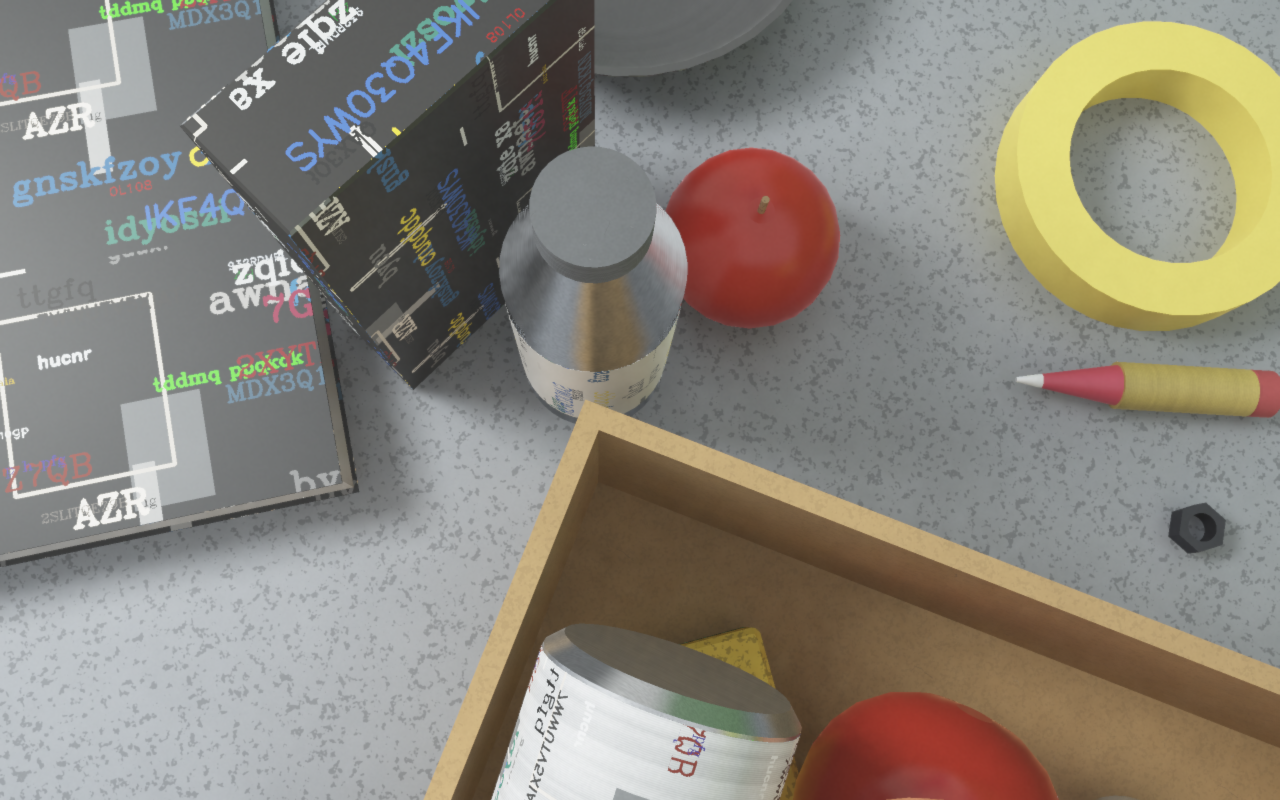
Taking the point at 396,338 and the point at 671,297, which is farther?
the point at 396,338

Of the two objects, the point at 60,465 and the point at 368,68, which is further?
the point at 60,465

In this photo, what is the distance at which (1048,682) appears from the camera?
40.8 cm

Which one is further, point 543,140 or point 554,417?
point 554,417

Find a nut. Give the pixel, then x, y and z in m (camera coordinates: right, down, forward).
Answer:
(1208,521), at (0.208, 0.044, 0.419)

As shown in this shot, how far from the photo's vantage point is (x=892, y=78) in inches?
17.81

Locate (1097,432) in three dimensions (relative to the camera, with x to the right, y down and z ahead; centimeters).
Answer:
(17.1, 1.2, 42.9)

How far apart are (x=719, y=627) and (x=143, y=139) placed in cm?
26.7

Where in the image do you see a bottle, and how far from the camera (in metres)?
(593,283), 0.286 metres

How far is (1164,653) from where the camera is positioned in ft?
0.987

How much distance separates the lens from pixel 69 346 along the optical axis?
39.1 cm

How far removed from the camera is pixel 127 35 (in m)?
0.413

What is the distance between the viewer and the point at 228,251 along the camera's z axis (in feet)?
1.311

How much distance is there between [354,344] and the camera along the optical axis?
424 millimetres

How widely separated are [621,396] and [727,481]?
0.081 metres

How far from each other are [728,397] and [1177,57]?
213mm

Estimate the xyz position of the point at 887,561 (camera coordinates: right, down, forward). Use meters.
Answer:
(0.071, 0.047, 0.331)

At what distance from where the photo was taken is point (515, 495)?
0.416m

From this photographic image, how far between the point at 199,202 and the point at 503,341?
4.59 inches
